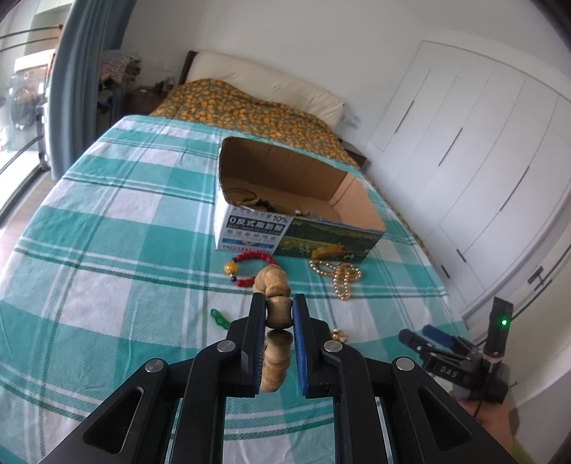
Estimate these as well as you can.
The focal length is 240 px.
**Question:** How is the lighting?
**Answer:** Bright and fairly even.

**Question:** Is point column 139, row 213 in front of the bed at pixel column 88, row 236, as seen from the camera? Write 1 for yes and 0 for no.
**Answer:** 0

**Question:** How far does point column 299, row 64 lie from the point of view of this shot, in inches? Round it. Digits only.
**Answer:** 80

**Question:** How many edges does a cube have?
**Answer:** A cube has 12 edges.

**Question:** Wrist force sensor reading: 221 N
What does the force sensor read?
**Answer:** The wrist force sensor reads 221 N.

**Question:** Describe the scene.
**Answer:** An open box sits on a striped teal and white sheet in a bright room, with several small beaded or string-like items scattered in front of it. Dark gripper parts reach in from the bottom, and another dark device is at the right. A curtain is on the left and white panelled cupboards are on the right.

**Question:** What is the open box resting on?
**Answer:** The open box is resting on the striped teal and white cloth.

